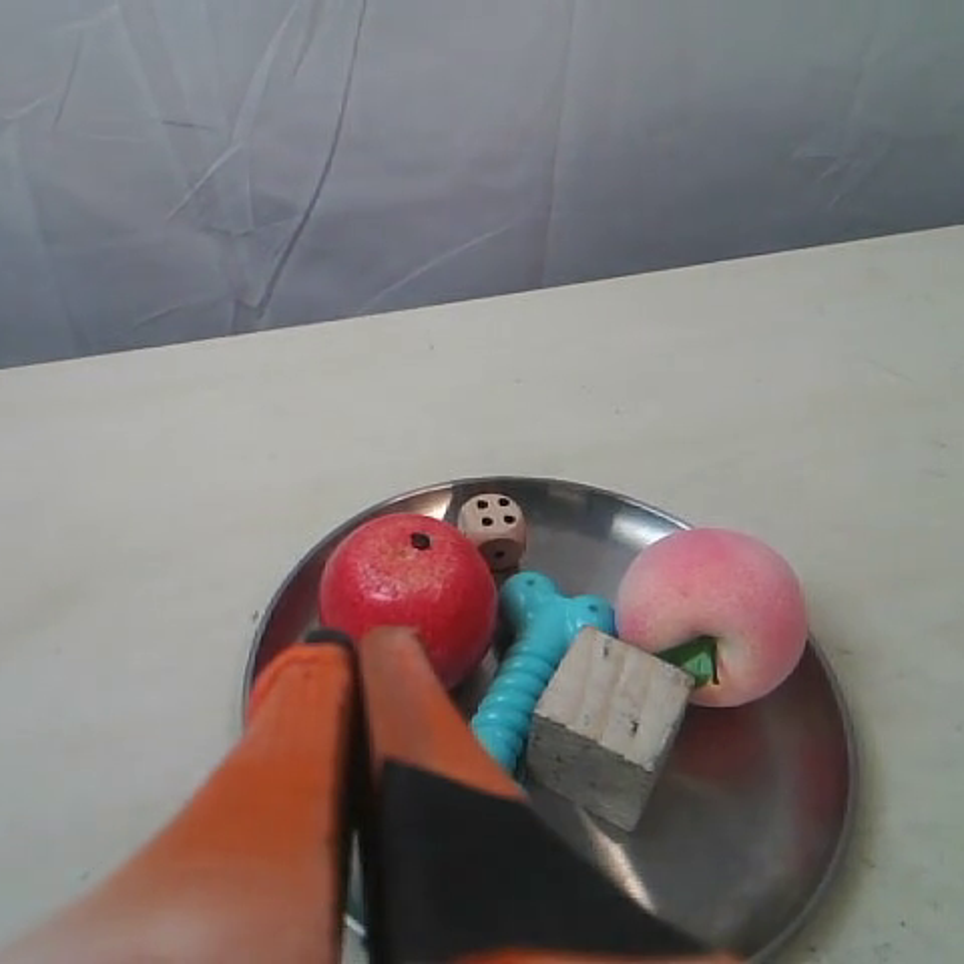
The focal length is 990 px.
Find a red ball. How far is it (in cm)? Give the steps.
Position in the image: (404, 571)
Endpoints: (337, 548), (494, 629)
Size in pixels = √((494 - 337)² + (629 - 548)²) = 177 px
Real size ≈ 7.9 cm
Distance = focal length × real size / size in pixels = 990 × 7.9 / 177 = 44.2 cm
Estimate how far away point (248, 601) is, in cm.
50.8
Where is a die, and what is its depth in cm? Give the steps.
Position in the image: (495, 523)
Endpoints: (474, 497), (519, 557)
Size in pixels = √((519 - 474)² + (557 - 497)²) = 75 px
Real size ≈ 3.9 cm
Distance = focal length × real size / size in pixels = 990 × 3.9 / 75 = 51.5 cm
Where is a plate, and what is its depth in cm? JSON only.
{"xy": [736, 848], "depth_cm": 40.7}
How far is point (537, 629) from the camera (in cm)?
46.0
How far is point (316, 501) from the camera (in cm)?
56.3
